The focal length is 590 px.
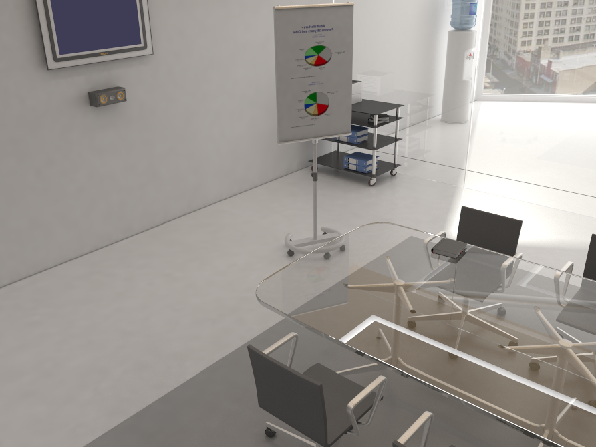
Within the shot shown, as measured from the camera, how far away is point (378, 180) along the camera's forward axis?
699 centimetres

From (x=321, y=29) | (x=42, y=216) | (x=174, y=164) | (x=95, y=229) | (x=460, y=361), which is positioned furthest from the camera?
(x=174, y=164)

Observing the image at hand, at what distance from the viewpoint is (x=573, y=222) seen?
5.82 metres

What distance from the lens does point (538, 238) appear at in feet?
18.1

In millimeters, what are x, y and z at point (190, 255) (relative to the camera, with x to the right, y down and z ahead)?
(-960, 287, 5285)

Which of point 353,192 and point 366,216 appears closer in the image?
point 366,216

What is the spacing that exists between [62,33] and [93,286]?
2.03m

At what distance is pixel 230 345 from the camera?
404 centimetres

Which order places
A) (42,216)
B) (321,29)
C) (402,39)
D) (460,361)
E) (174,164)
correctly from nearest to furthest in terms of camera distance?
(460,361) → (321,29) → (42,216) → (174,164) → (402,39)

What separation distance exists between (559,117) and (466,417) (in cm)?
359

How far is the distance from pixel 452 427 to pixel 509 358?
806 millimetres

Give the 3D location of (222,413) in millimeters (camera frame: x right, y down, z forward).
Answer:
(-434, 1099, 3427)

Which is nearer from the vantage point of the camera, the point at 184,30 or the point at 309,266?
the point at 309,266

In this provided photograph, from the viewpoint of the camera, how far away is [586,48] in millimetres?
5450

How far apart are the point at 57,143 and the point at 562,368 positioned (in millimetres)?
4072

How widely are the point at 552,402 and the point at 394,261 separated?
1.32 m

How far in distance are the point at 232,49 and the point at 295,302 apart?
369cm

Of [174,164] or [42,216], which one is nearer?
[42,216]

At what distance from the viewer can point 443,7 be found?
620 centimetres

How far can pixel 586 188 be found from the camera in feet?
19.2

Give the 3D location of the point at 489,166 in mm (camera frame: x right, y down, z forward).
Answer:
(2066, -614, 6442)

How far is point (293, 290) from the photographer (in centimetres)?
328

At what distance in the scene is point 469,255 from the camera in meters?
3.63
